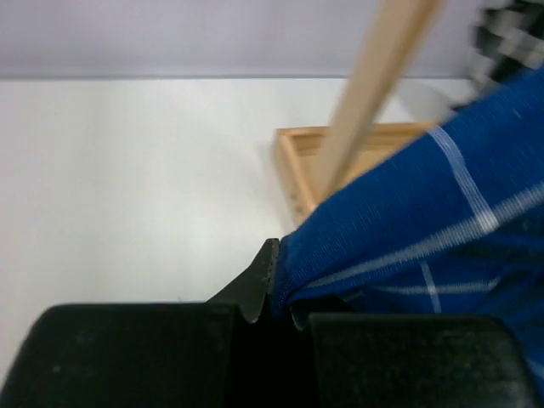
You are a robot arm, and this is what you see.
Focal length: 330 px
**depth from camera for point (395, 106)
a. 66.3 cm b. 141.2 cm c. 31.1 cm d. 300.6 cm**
a

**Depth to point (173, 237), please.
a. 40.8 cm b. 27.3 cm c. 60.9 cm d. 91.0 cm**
a

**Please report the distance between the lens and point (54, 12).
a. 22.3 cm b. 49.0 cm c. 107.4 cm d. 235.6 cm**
b

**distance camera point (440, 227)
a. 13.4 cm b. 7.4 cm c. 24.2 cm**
b

